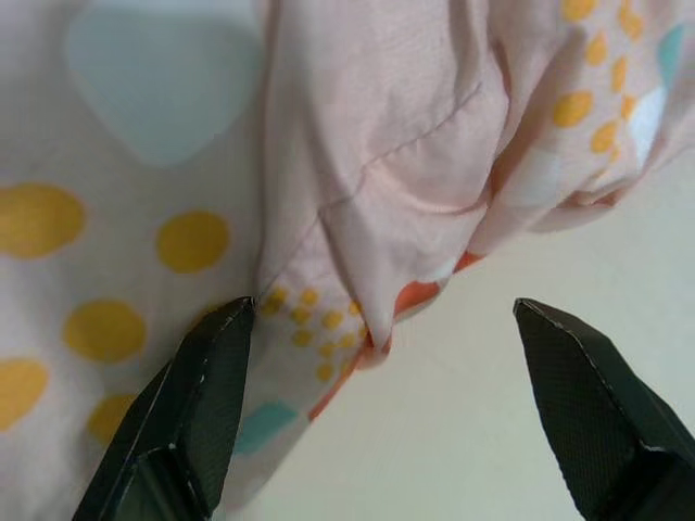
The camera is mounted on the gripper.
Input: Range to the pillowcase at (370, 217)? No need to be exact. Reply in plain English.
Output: Around 9 cm.
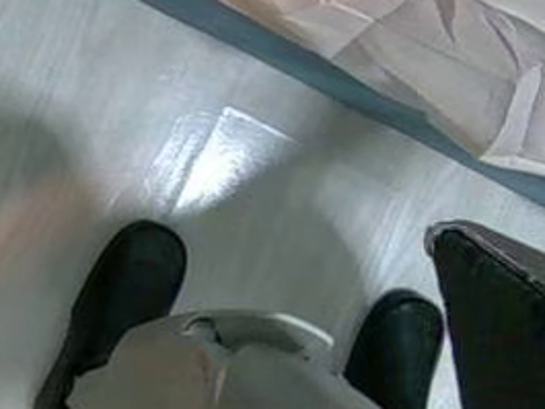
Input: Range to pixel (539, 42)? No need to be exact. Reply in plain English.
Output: Around 32 cm.
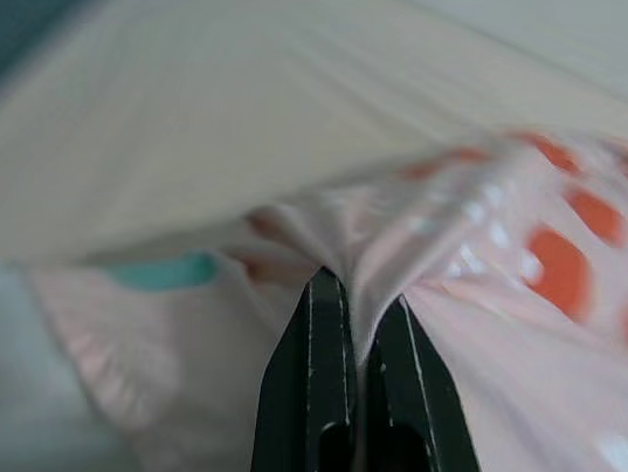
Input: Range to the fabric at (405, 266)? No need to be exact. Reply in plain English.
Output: Around 10 cm.
